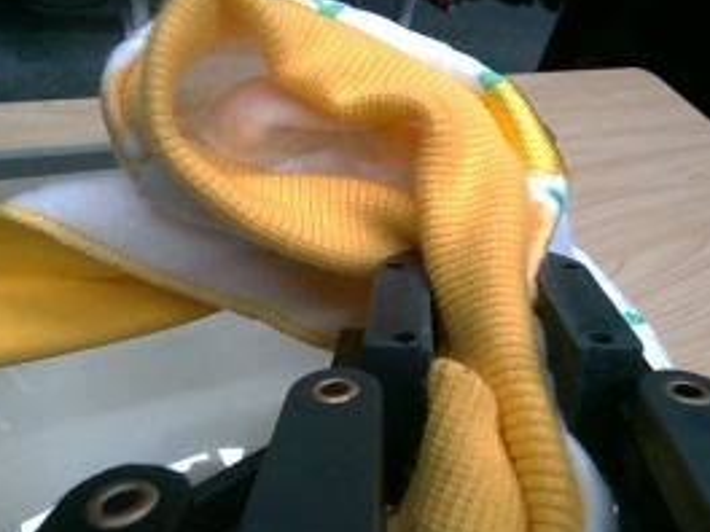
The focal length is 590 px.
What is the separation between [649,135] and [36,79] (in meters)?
1.404

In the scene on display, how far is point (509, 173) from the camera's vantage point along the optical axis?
0.314 feet

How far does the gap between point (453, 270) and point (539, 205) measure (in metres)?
0.022

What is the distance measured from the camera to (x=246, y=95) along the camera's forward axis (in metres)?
0.104

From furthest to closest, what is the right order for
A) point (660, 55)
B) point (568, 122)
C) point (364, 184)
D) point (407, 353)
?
1. point (660, 55)
2. point (568, 122)
3. point (364, 184)
4. point (407, 353)

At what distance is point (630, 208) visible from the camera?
44.7cm

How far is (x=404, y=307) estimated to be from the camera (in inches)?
3.33

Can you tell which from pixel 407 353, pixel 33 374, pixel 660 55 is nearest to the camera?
pixel 407 353

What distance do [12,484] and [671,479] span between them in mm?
250

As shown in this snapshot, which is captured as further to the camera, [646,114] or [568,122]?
[646,114]

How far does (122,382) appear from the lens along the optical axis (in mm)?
270

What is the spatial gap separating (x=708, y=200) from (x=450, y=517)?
1.696 feet

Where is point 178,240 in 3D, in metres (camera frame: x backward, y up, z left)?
(-0.115, 0.005, 0.033)

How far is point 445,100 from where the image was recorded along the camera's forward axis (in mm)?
98

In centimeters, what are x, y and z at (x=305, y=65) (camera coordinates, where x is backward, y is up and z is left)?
(-10.1, 3.4, 0.8)

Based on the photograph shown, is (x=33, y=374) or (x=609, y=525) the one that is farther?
(x=33, y=374)

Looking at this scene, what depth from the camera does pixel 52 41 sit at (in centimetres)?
155.6

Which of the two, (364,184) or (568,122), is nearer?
(364,184)

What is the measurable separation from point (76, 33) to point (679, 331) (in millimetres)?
1672

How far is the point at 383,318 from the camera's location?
82 mm

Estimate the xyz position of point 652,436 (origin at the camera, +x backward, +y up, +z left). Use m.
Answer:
(-0.062, -0.019, -0.033)

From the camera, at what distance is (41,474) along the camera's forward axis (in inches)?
9.47
